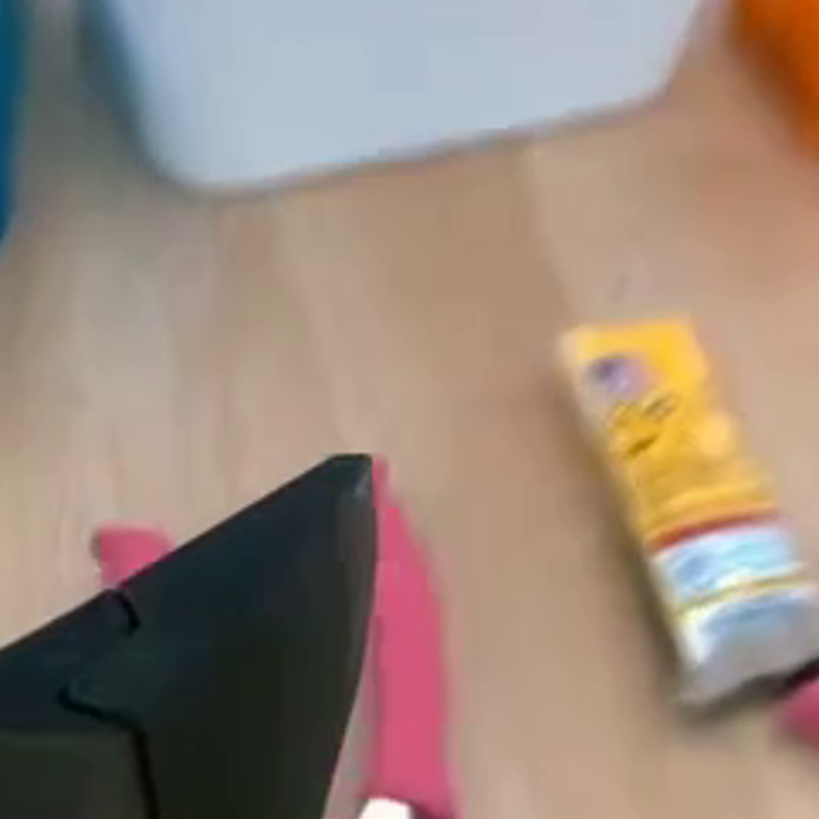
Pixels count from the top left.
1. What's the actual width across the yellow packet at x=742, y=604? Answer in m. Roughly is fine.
About 0.03 m across.
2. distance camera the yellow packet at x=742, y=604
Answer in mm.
231 mm.
